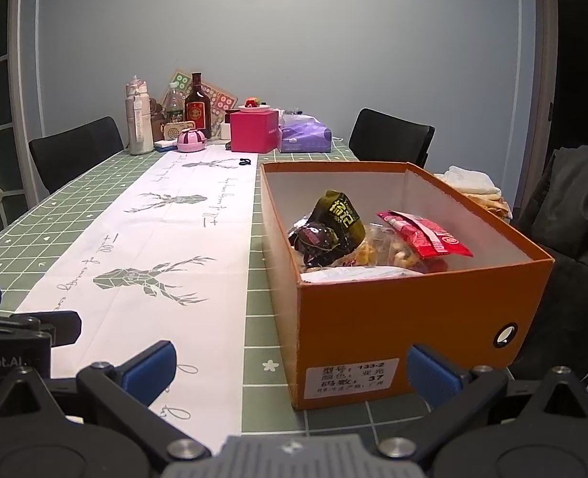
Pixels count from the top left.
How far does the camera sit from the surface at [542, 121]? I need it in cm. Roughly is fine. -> ~236 centimeters
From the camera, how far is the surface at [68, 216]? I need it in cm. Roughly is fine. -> ~61 centimeters
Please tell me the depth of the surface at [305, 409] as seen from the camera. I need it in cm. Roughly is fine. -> ~25 centimeters
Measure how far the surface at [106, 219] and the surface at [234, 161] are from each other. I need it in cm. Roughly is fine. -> ~44 centimeters
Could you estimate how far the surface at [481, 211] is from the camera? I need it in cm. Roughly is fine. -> ~33 centimeters
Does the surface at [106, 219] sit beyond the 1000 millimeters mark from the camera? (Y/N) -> N
